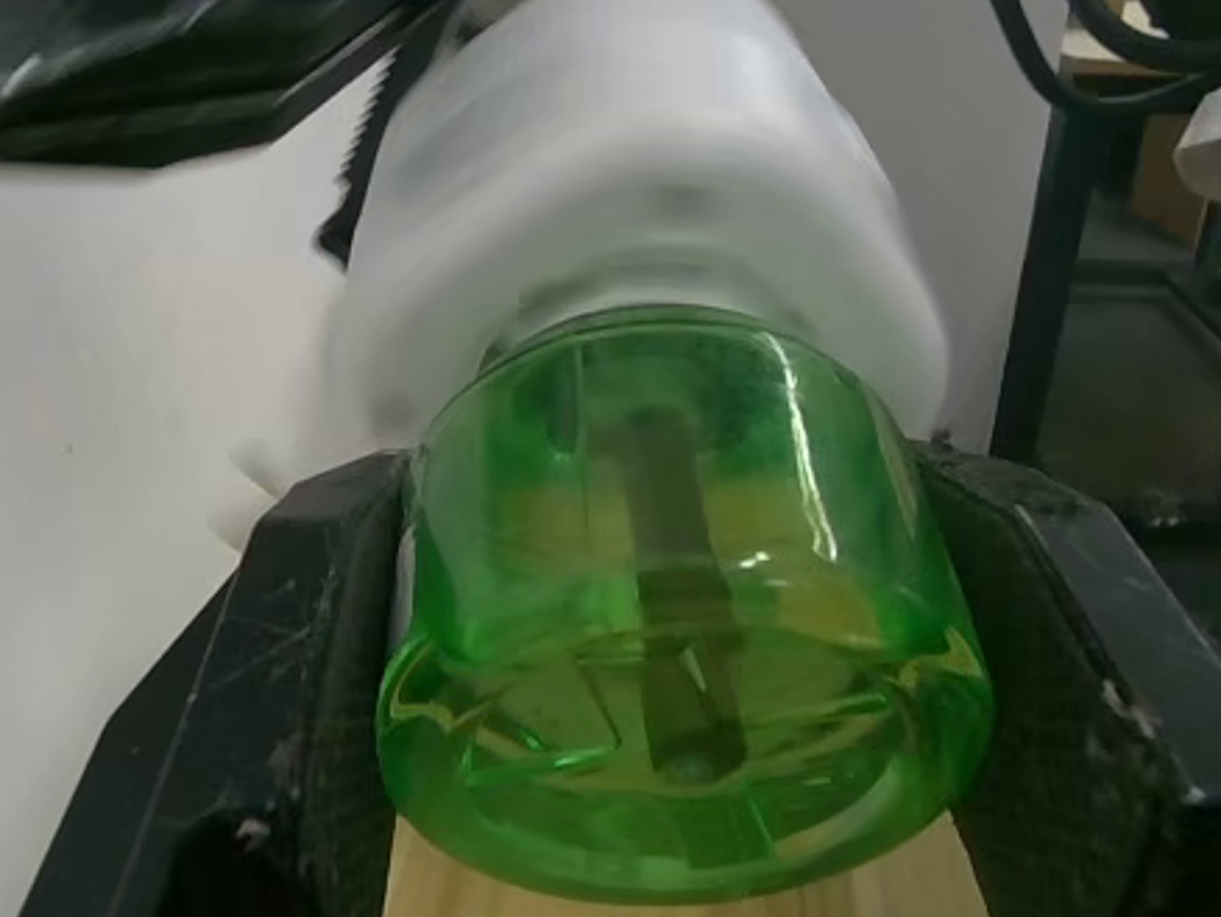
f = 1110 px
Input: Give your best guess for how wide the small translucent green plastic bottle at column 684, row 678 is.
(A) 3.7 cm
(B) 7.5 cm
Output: A
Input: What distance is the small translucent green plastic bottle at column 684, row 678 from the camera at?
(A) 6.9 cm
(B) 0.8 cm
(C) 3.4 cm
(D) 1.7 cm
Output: A
